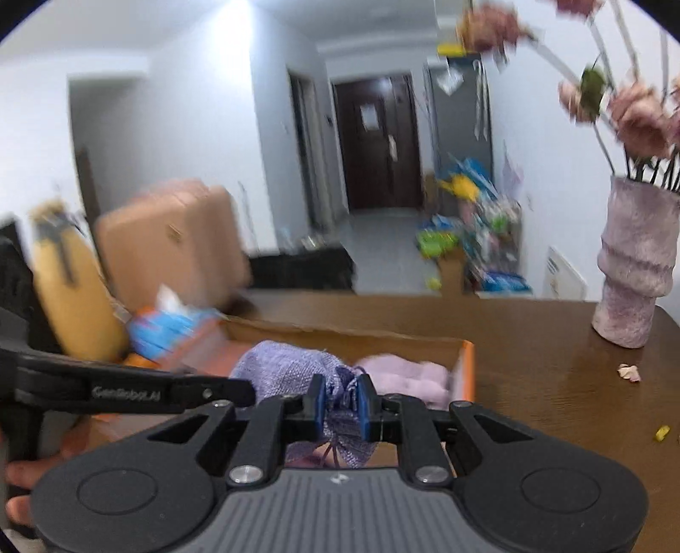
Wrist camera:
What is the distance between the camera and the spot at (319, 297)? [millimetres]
590 millimetres
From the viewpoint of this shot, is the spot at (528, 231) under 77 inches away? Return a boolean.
true
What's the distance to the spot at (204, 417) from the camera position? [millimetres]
81 millimetres
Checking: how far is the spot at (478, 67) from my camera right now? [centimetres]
196.2 centimetres
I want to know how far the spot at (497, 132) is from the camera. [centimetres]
200.2 centimetres
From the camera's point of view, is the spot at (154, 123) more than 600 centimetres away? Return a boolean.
false
